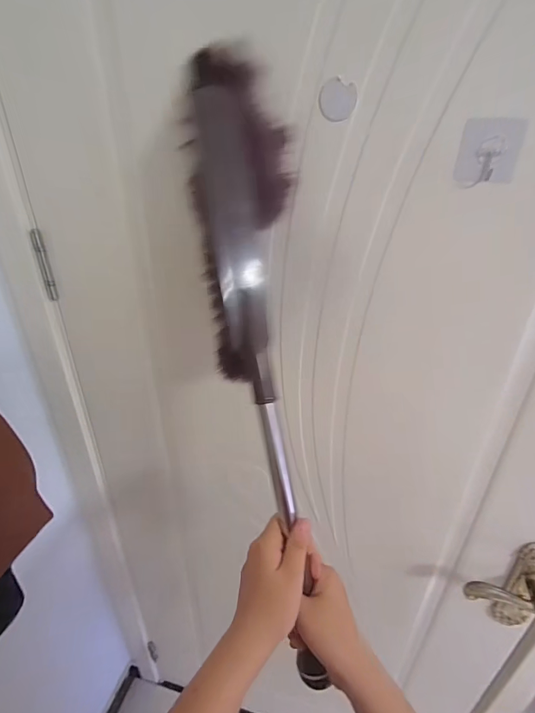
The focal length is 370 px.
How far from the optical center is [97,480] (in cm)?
76.9

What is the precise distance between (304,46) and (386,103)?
9.9 centimetres

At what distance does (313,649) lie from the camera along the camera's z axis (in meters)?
0.34

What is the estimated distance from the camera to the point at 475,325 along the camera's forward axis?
1.413 feet

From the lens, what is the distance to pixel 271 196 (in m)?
0.43

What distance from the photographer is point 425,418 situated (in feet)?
1.68

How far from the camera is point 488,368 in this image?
1.470ft

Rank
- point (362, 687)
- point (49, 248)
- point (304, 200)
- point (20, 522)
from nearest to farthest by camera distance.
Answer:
point (362, 687), point (304, 200), point (20, 522), point (49, 248)

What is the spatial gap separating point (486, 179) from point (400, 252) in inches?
4.10

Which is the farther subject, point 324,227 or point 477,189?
point 324,227

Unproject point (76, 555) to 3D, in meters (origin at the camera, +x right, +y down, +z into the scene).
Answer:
(-0.546, 0.573, 1.059)

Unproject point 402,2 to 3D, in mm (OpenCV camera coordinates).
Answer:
(122, -317, 330)

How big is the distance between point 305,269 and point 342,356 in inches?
4.97

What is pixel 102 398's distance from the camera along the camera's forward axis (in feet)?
2.19

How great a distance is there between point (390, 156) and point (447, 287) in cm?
15.7

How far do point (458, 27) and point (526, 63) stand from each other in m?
0.07

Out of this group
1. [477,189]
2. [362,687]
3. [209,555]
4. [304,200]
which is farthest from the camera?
[209,555]

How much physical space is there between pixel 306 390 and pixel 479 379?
0.23 metres

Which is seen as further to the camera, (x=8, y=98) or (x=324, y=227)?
(x=8, y=98)

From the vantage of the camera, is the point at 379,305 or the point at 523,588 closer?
the point at 379,305

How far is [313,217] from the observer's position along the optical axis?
43.3cm

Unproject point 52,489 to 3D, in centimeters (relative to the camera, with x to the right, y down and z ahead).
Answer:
(-54.0, 33.5, 93.2)

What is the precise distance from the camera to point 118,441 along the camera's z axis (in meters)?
0.70
